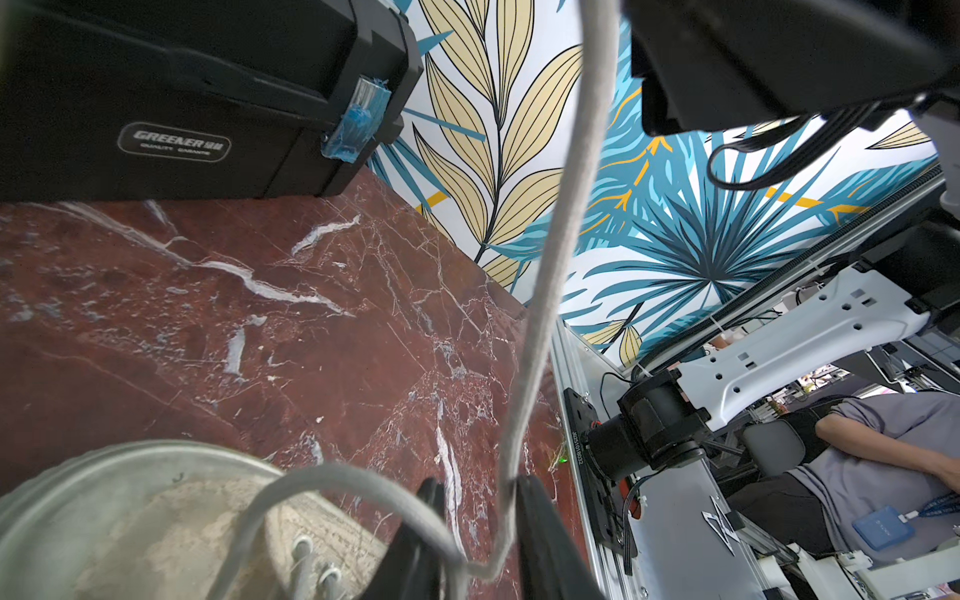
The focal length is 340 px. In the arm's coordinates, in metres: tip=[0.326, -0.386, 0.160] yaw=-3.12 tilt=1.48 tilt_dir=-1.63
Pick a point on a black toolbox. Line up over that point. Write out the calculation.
Black toolbox: at (178, 98)
Spot straight below the gripper: (479, 489)
Error right in the image ~ -0.177 m
Error up in the image ~ 0.162 m
Image right, in the arm's axes = (cos(yaw), sin(yaw)) = (cos(-3.12), sin(-3.12)) = (-1.000, -0.022)
Image up, in the arm's axes = (-sin(yaw), cos(yaw)) = (0.022, -1.000)
Move = error right * image right + error up * image up = -0.177 * (-1.000, -0.022) + 0.162 * (0.022, -1.000) = (0.181, -0.158) m
Target = tip + move = (0.326, -0.386) + (0.181, -0.158) = (0.507, -0.544) m
Distance to move = sqrt(0.181**2 + (-0.158)**2) = 0.240 m
Lined up before the move (within 0.02 m)? 0.240 >= 0.02, so no
